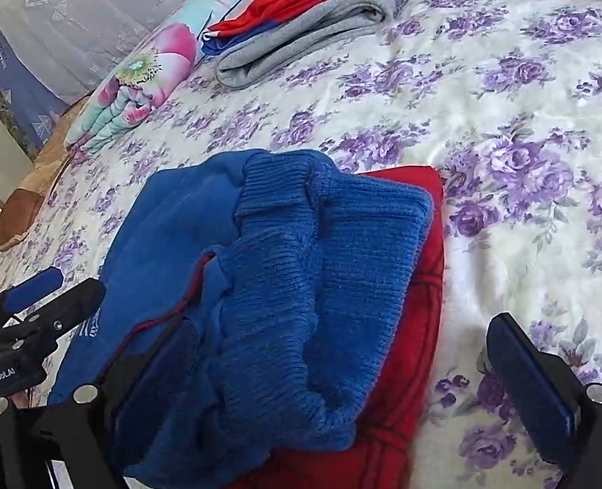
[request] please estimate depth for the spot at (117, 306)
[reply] 15.8 cm
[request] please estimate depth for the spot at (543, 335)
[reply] 9.1 cm
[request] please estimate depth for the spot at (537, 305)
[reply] 9.8 cm
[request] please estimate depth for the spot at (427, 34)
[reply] 26.0 cm
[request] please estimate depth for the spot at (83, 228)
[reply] 40.7 cm
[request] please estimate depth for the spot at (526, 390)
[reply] 7.2 cm
